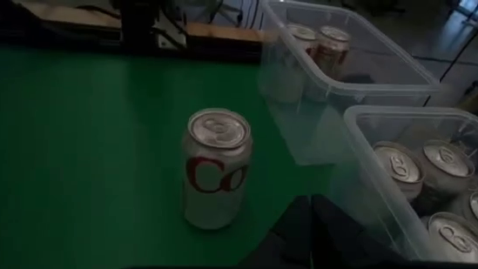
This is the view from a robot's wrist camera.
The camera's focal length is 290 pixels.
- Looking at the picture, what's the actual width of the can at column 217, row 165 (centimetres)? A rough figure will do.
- 6 centimetres
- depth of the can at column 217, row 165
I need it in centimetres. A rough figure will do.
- 24 centimetres
